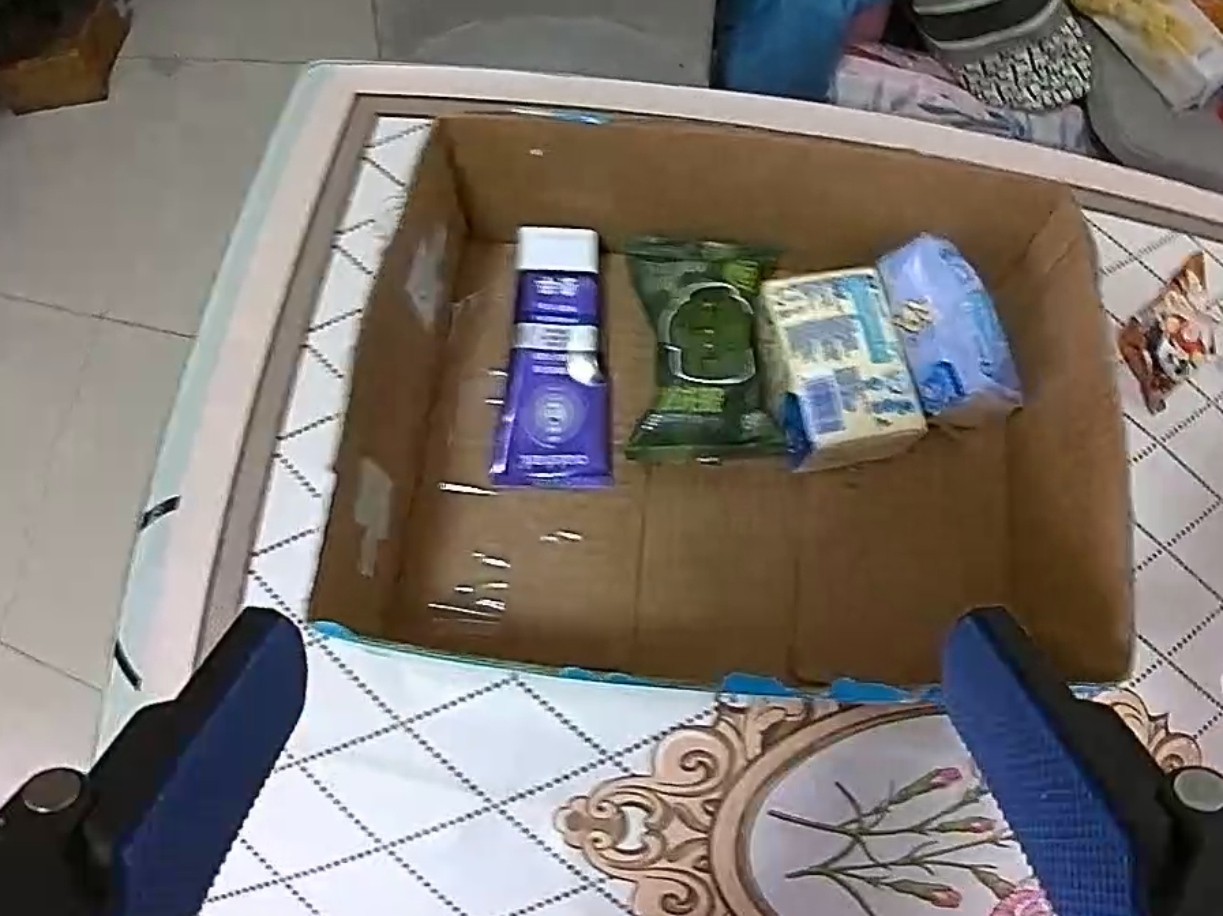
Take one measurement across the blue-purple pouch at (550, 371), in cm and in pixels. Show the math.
Actual span ≈ 14.0 cm
Edge pixels: (550, 228), (550, 487)
Span in the image = 487 - 228 = 259 px
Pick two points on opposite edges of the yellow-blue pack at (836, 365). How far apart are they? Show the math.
Actual span ≈ 7.2 cm
Edge pixels: (768, 387), (901, 345)
Span in the image = √((901 - 768)² + (387 - 345)²) = 139 px
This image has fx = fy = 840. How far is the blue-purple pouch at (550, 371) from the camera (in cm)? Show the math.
Depth = focal length · actual span / span in the image = 840 · 14.0 / 259 = 45.4 cm
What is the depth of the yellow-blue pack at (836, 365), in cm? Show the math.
Depth = focal length · actual span / span in the image = 840 · 7.2 / 139 = 43.5 cm
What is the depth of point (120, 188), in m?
1.369
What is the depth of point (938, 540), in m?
0.416
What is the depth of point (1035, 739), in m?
0.084
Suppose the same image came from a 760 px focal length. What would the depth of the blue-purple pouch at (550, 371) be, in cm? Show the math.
Depth = focal length · actual span / span in the image = 760 · 14.0 / 259 = 41.1 cm
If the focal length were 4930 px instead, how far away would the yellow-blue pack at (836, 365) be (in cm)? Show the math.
Depth = focal length · actual span / span in the image = 4930 · 7.2 / 139 = 255.4 cm
